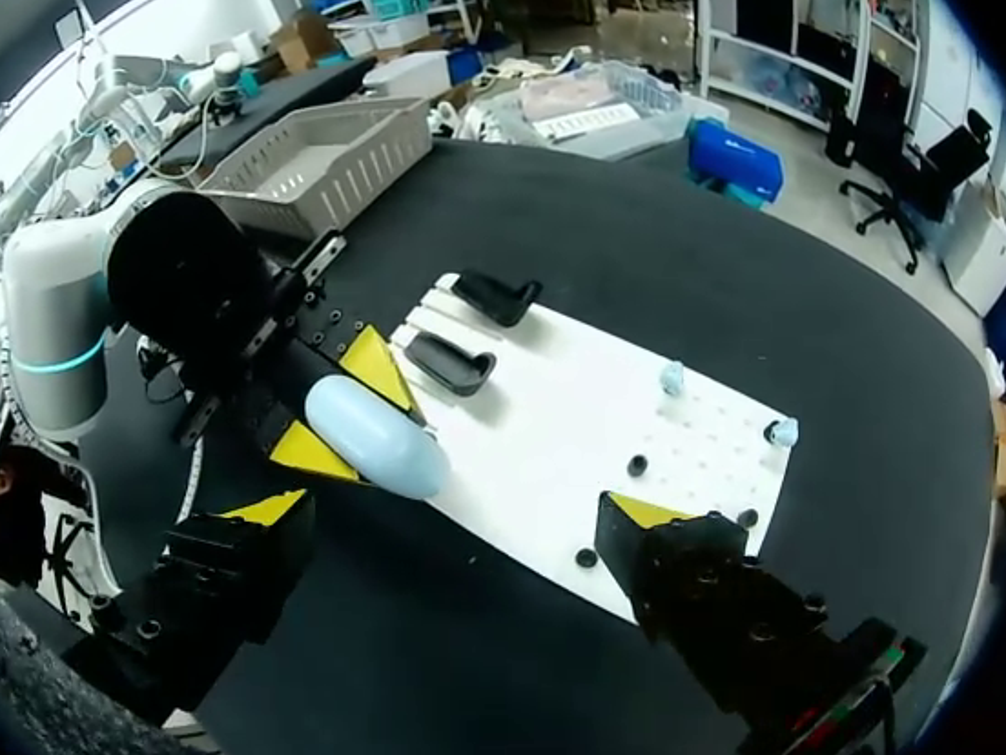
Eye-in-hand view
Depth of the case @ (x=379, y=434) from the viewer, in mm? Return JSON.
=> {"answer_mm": 111}
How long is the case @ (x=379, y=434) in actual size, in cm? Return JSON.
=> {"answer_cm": 5.5}
